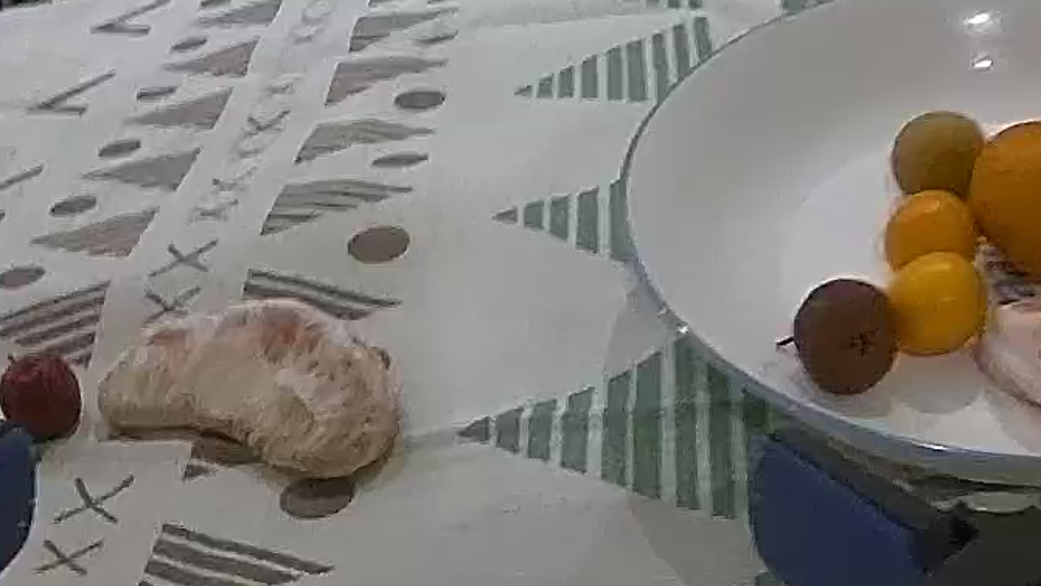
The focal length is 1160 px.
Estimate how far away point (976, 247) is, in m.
0.26
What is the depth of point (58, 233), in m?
0.40
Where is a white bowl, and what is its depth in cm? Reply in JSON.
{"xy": [727, 125], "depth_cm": 32.0}
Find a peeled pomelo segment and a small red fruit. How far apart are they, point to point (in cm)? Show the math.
Peeled pomelo segment: at (257, 384), depth ≈ 29.8 cm
Small red fruit: at (39, 392), depth ≈ 31.3 cm
Difference across the image ≈ 6.5 cm
Depth difference = 31.3 - 29.8 = 1.5 cm
Distance = √(difference across the image² + depth difference²) = √(6.5² + 1.5²) = 6.7 cm
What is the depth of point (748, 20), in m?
0.42
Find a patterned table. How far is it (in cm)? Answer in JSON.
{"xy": [510, 62], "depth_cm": 43.6}
